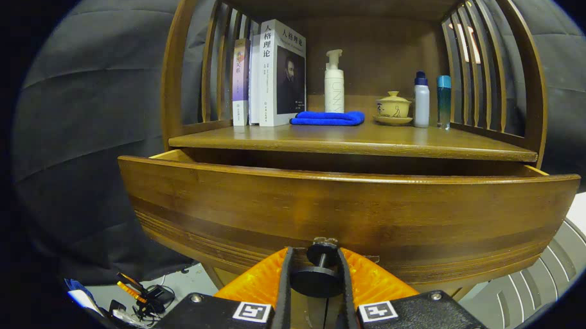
Give me the depth of the white pump bottle at (334, 83). Answer in centimeters. Answer in JSON.
Answer: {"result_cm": 41.9}
How far is the folded blue cloth at (328, 117) from me, looking through this camera? Answer in centimeters. Answer in JSON.
Answer: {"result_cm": 40.2}
Which is further off, the wooden drawer at (347, 212) or the countertop at (347, 142)? Answer in JSON.
Answer: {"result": "countertop"}
